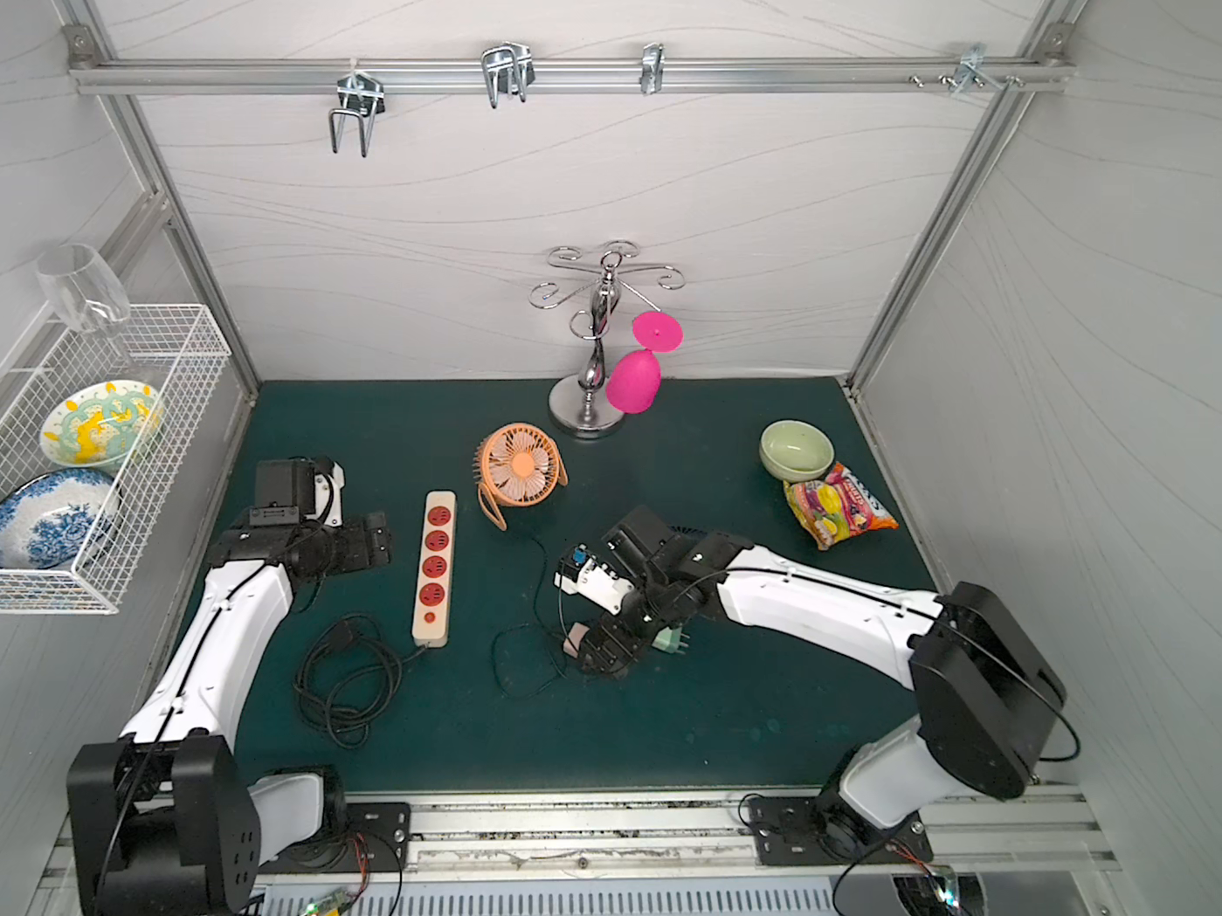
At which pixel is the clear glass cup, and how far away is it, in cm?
(72, 273), 64.8 cm
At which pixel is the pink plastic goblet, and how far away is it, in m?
(633, 386), 1.017 m
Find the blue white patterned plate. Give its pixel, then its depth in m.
(42, 520), 0.639 m
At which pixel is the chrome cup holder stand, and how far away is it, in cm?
(583, 406), 118.9 cm
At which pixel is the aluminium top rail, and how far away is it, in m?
(86, 75), 0.787 m
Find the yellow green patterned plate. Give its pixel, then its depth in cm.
(105, 422), 72.3 cm
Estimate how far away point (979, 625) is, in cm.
48.7
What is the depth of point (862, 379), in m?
1.246
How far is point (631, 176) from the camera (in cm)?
95.4
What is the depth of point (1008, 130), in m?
0.880
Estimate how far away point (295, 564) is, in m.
0.603
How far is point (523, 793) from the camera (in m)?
0.786
